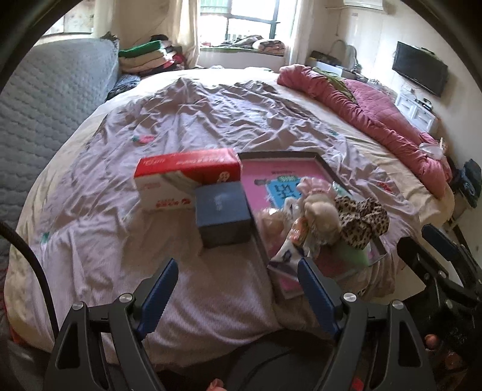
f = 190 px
Is the claim 'the red box @ x=166, y=181 is not on the left side of the photo' correct? Answer: no
After a pan to centre the red box @ x=166, y=181 that stops halfway, on which side of centre does the red box @ x=166, y=181 remain, right or left? Answer: left
